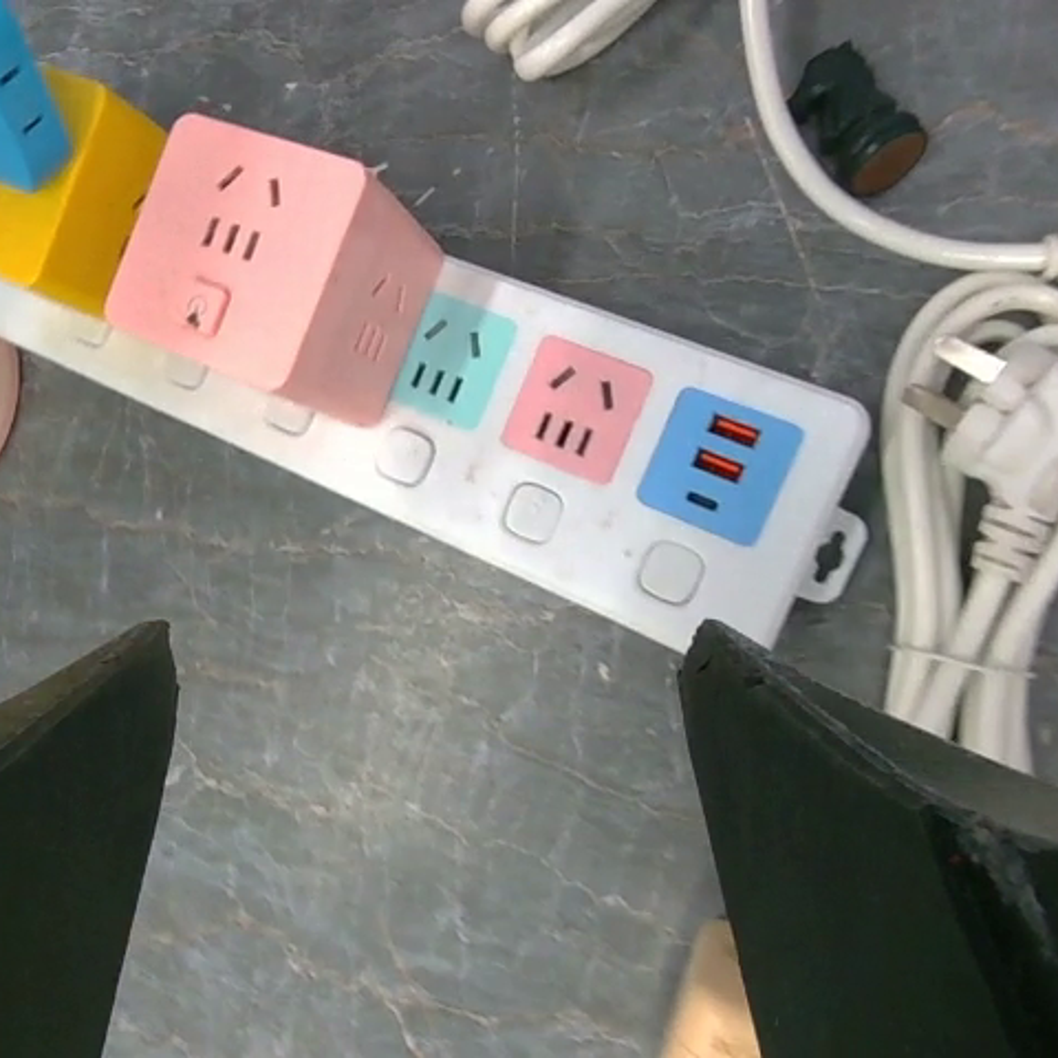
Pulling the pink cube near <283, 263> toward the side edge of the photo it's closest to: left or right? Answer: Left
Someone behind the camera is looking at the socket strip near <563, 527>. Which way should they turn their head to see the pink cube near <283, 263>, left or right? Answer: Left
